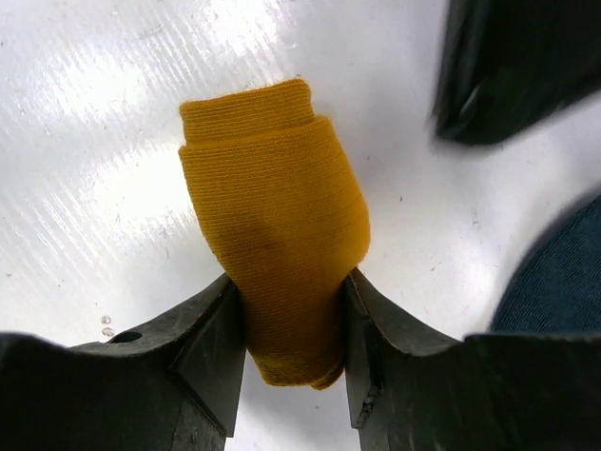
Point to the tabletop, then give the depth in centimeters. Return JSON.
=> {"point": [111, 121], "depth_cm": 14.3}
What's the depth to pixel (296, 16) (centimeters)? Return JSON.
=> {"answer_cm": 14.3}
